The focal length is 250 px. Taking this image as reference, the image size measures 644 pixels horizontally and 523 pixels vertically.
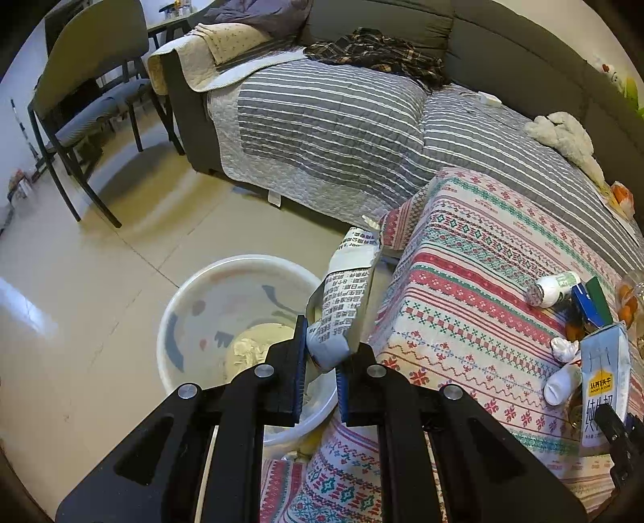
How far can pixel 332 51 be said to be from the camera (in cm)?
53.5

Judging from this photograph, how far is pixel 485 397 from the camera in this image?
166mm

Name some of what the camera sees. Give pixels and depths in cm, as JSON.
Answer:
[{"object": "patterned tablecloth", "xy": [463, 322], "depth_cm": 20.8}, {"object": "crumpled snack wrapper", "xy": [342, 309], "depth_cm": 8.0}]

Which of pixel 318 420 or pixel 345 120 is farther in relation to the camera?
pixel 345 120

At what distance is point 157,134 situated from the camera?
1072mm

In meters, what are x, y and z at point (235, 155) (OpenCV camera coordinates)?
(-0.240, -0.295, 0.612)

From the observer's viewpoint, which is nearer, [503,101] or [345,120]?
[345,120]

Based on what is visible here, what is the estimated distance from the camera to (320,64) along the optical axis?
49.0 centimetres

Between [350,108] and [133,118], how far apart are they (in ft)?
3.774

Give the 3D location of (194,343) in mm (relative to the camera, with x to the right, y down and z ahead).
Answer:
(-154, 98, 259)

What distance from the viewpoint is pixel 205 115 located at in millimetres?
555

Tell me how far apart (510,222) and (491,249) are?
0.084 m

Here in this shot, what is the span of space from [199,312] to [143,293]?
1.518ft

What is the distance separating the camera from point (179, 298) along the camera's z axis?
22.1 centimetres

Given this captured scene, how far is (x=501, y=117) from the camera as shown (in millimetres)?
442

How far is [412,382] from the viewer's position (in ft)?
0.593

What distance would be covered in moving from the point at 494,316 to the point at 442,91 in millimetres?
634

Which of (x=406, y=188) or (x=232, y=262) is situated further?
(x=406, y=188)
